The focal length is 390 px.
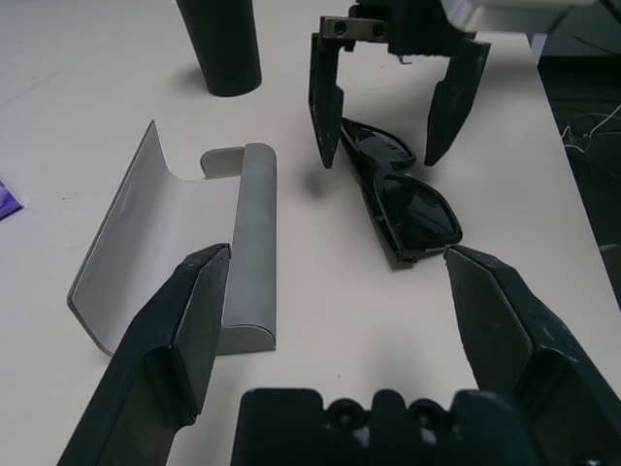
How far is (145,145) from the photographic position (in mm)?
249

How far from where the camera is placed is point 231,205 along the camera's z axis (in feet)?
0.876

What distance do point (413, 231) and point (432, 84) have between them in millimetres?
214

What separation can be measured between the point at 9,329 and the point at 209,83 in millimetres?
286

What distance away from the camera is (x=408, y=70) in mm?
396

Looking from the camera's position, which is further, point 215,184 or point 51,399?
point 215,184

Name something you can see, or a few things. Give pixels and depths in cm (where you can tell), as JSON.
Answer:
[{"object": "open glasses case", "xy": [194, 216]}, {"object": "sunglasses", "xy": [402, 194], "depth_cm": 23.9}]

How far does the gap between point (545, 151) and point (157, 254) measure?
0.908 feet

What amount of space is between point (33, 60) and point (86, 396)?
1.910 ft

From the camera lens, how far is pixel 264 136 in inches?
13.09

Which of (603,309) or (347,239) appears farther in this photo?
(347,239)

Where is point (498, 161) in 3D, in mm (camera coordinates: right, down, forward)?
(133, -51, 270)

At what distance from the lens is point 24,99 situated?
0.452 metres

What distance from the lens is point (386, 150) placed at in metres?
0.277

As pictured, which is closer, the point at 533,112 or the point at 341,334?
the point at 341,334

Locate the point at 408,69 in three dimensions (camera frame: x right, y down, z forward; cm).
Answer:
(10.2, -17.2, 39.8)

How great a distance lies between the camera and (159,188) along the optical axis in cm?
27.2

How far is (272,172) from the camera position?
25.5cm
